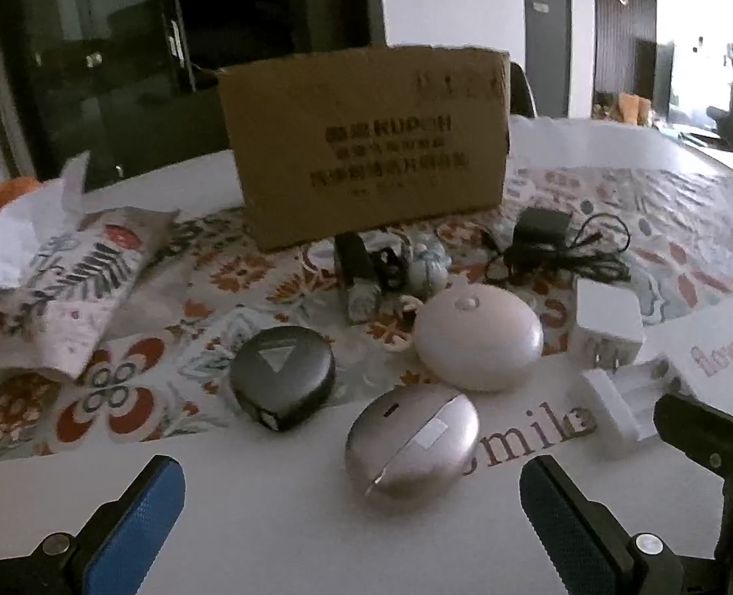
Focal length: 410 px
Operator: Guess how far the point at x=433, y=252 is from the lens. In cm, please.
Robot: 26.5
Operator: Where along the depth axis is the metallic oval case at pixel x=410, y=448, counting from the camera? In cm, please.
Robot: 14.5
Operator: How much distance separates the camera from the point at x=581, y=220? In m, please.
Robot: 0.352
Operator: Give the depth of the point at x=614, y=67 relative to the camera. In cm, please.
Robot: 217.7
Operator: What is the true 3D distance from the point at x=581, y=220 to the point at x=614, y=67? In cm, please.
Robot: 289.1
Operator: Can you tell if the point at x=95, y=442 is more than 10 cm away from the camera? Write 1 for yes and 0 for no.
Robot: 1
